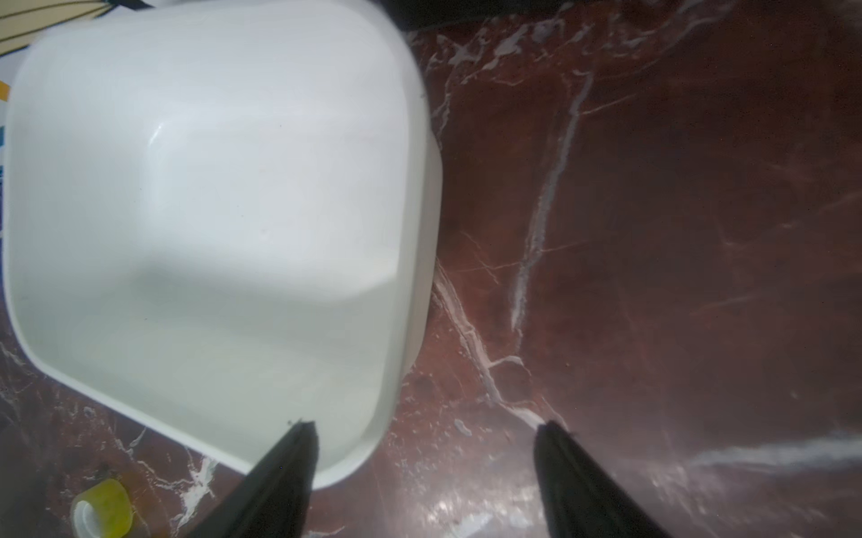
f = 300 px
Question: What's the z-distance of the storage box @ [209, 186] from the camera?
Answer: 8.2 inches

Question: Give me the side offset to the storage box @ [209, 186], measured from the fingertips.
Answer: Left 5.8 inches

Question: Identify whether the end effector should move up or down in the wrist image to point at the storage box @ [209, 186].
Answer: Up

